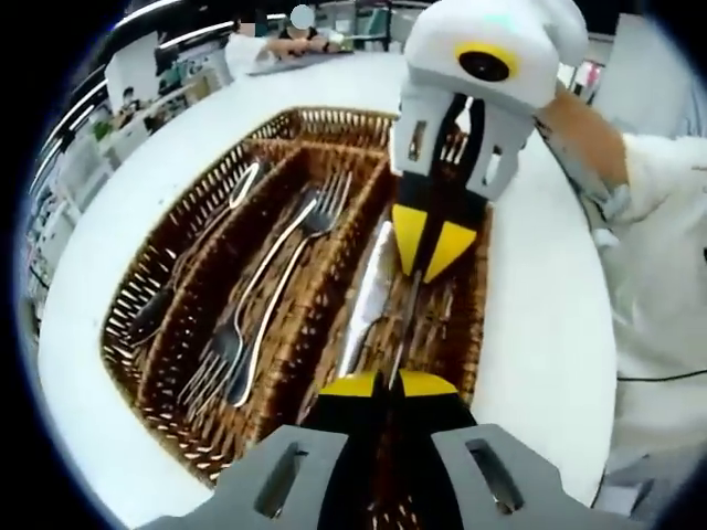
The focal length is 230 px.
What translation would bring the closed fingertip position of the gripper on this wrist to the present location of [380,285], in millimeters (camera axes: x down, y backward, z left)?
(-42, -41, -5)

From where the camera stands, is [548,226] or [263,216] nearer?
[263,216]

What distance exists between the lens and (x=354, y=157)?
0.608ft

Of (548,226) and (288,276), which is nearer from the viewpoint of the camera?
(288,276)

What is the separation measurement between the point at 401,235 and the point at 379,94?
458 mm

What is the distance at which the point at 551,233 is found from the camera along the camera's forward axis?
0.720ft

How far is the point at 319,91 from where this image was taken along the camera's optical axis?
1.387 ft

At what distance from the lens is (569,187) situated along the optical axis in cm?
28.8

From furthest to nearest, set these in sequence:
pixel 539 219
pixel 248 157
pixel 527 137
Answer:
pixel 539 219 > pixel 248 157 > pixel 527 137

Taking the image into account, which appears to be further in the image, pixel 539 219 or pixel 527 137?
pixel 539 219

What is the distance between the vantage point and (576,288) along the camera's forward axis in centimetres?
18.2

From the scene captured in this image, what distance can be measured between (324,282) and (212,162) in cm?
18.7

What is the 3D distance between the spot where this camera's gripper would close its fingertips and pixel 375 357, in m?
0.016

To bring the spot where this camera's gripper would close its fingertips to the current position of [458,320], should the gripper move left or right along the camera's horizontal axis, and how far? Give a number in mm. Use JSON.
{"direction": "right", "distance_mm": 52}

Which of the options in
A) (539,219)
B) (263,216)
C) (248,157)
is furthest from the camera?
(539,219)

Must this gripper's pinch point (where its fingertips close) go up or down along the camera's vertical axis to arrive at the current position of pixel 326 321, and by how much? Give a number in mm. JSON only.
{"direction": "up", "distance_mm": 20}

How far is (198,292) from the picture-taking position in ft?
0.399

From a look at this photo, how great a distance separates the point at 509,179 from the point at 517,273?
0.335ft

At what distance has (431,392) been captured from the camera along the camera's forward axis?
0.081 meters

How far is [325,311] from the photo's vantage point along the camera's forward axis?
0.136m

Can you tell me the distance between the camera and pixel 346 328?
14.8 centimetres

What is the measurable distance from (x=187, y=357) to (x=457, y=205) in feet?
0.672

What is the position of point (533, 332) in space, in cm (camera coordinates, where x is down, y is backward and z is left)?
(5.0, -15.8, -12.9)

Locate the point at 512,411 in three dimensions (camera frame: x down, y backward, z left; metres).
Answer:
(0.100, -0.126, -0.097)

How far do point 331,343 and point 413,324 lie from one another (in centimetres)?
5.5

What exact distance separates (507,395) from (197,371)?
222 millimetres

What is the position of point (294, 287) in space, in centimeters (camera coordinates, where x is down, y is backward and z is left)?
(1.1, -16.0, 5.9)
